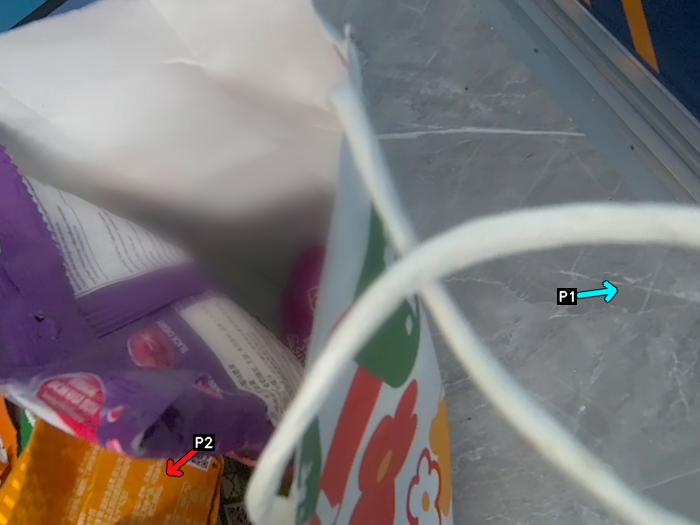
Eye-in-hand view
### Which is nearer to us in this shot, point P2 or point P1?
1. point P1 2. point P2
2

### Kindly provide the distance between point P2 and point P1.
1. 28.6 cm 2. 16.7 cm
1

